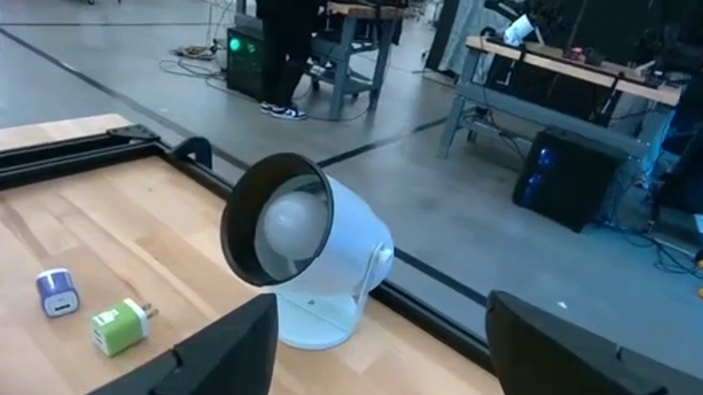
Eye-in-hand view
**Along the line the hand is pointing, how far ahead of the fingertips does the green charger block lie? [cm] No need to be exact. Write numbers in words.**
twenty-three centimetres

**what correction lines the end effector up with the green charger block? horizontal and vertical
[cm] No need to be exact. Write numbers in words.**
twenty-one centimetres left and fifteen centimetres down

